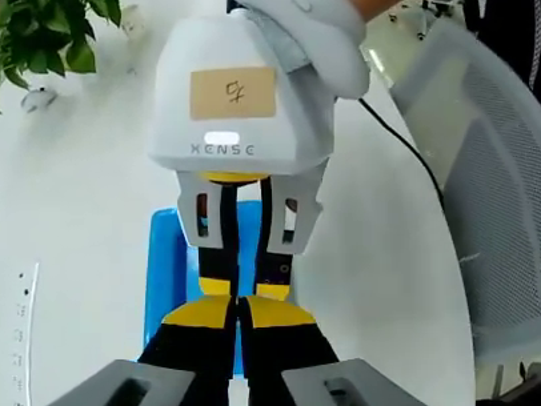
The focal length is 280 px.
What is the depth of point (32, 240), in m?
0.362
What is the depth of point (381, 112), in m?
0.385
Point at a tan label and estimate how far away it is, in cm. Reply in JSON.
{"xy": [228, 93], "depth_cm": 8.0}
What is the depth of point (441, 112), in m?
0.331
